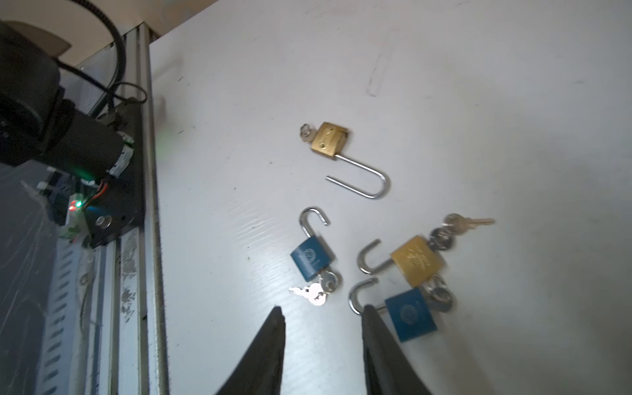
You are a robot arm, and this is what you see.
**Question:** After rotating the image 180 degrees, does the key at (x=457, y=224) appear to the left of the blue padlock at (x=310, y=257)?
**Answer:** Yes.

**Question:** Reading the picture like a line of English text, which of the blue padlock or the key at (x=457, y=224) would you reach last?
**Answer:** The key.

